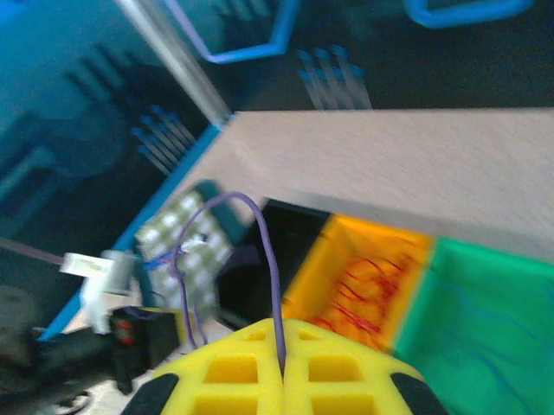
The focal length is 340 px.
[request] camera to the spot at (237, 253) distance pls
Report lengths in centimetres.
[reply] approximately 46.0 centimetres
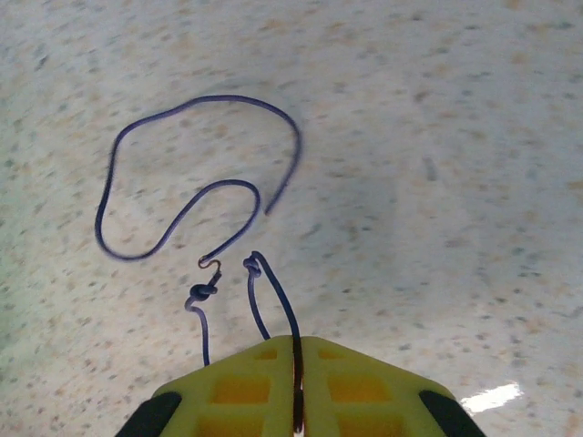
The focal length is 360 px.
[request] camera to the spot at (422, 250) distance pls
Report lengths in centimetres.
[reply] approximately 11.8 centimetres
